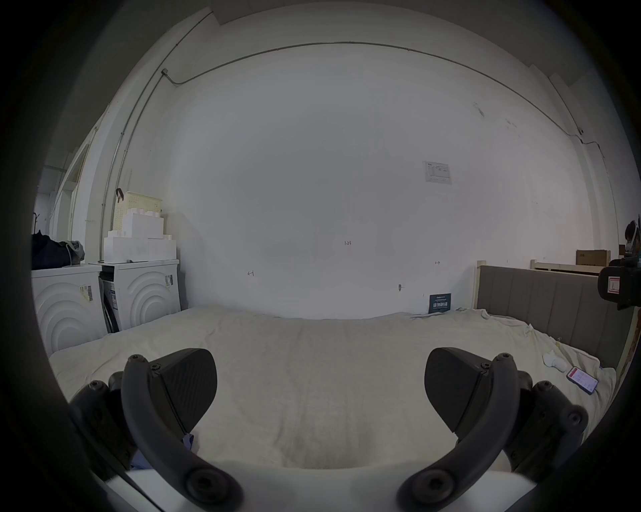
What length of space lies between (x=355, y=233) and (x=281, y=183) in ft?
1.935

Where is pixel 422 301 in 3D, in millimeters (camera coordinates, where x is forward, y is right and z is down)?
(1115, 666, 298)

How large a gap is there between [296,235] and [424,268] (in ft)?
2.802

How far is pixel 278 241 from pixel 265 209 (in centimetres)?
23.1

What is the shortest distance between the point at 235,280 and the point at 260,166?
821 millimetres

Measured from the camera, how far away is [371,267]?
1145mm

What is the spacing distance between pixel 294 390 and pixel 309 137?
4.625 ft

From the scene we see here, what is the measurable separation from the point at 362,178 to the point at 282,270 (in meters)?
0.788

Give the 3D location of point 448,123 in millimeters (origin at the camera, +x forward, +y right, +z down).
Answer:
(1052, 1037, -1090)

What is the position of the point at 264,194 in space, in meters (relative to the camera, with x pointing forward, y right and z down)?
(1.197, -0.382, -0.422)

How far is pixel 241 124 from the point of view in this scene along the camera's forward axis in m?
1.205

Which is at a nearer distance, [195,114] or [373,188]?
[373,188]

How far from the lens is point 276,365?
0.567m

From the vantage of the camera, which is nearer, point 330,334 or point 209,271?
point 330,334

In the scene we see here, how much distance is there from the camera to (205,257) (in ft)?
4.100

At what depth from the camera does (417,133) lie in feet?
3.571

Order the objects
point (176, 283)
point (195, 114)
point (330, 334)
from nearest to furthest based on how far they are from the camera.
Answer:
point (330, 334), point (176, 283), point (195, 114)

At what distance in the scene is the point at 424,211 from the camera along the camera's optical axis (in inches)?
43.60

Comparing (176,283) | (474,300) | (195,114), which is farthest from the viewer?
(195,114)

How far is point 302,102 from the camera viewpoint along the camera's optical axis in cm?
115.8

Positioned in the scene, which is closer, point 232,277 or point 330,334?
point 330,334

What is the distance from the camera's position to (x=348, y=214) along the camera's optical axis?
115.3 centimetres

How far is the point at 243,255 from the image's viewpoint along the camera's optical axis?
1.218m
